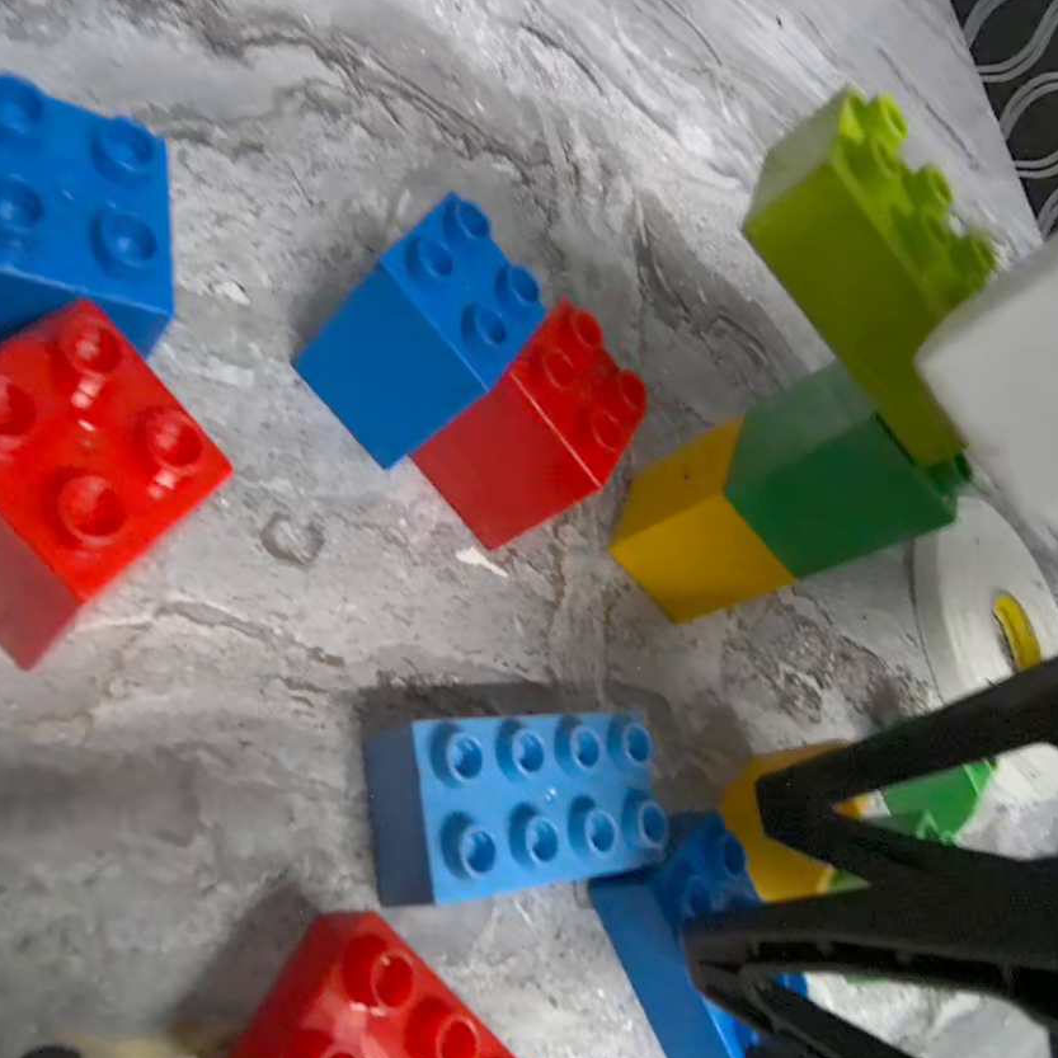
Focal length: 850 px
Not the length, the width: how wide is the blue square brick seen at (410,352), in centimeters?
That'd be about 3.1 centimeters.

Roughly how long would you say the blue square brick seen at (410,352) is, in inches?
Somewhere around 1.9 inches.

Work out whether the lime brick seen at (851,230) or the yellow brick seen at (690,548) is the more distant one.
the yellow brick

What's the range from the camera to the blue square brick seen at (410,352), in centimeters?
It's roughly 17.1 centimeters from the lens.

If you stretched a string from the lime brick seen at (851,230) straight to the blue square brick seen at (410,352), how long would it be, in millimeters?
approx 84 millimeters

